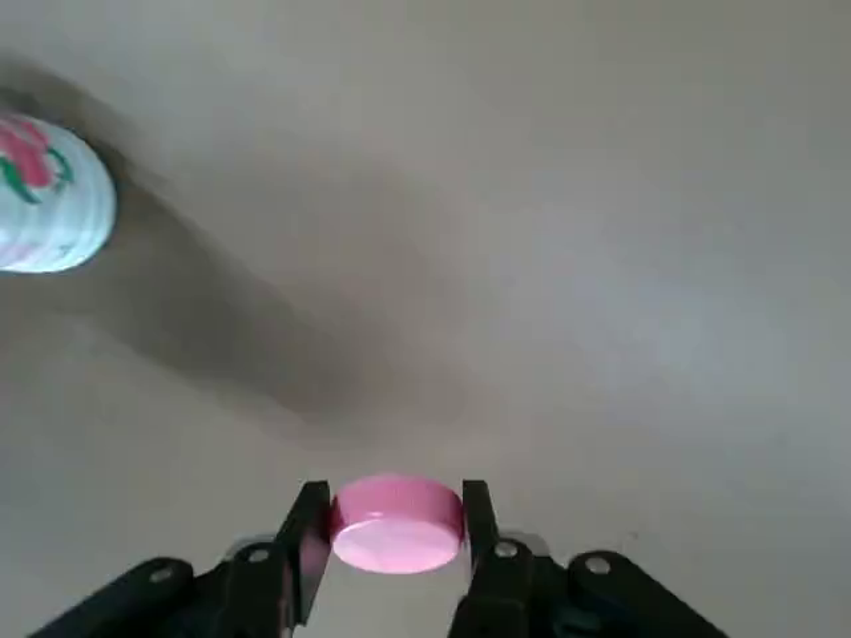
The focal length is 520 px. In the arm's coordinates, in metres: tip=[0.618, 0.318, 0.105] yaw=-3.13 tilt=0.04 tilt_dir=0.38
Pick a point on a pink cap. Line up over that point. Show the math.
Pink cap: pixel (398, 523)
Going straight down, the gripper lands at: (399, 501)
Error right in the image ≈ 0.001 m
Error up in the image ≈ 0.003 m
Image right, in the arm's axes = (cos(yaw), sin(yaw)) = (cos(-3.13), sin(-3.13)) = (-1.000, -0.012)
Image up, in the arm's axes = (-sin(yaw), cos(yaw)) = (0.012, -1.000)
Move = error right × image right + error up × image up = 0.001 × (-1.000, -0.012) + 0.003 × (0.012, -1.000) = (-0.001, -0.003) m
New position = tip + move = (0.618, 0.318) + (-0.001, -0.003) = (0.617, 0.315) m
Length of the move = √((-0.001)² + (-0.003)²) = 0.003 m
Lined up before the move (within 0.02 m)? 0.003 < 0.02, so yes
